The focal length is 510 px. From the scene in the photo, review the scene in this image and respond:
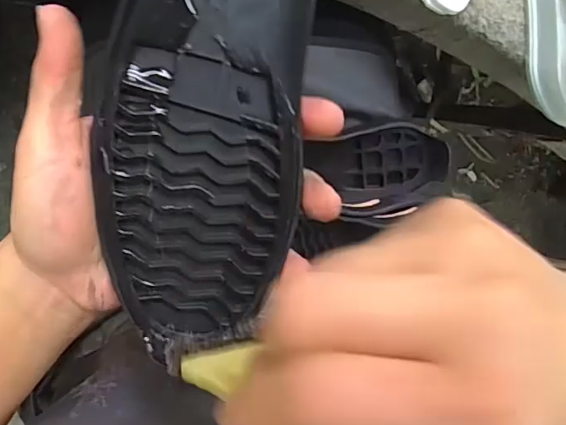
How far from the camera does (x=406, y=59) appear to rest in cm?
103.3

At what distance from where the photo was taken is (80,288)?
20.8 cm

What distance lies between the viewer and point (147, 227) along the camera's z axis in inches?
8.06

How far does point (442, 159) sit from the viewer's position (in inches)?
15.98

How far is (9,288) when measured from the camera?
203 millimetres

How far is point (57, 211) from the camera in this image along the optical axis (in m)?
0.181

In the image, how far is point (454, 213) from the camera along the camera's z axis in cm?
13.8

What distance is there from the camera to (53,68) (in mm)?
171

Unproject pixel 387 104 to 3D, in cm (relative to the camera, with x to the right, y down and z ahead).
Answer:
(9.3, -8.9, 41.3)

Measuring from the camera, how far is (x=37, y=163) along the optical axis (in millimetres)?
175
